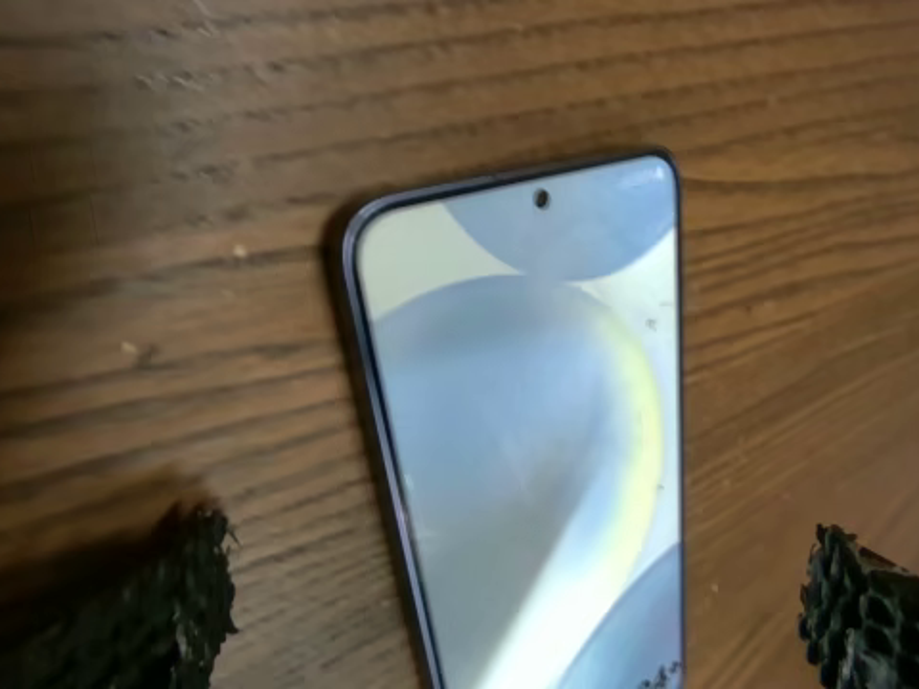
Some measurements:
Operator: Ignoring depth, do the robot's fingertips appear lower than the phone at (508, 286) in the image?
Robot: yes
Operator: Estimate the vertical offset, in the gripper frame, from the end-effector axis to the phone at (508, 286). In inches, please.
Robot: up by 1.3
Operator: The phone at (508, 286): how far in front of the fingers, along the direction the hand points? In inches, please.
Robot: 1.3
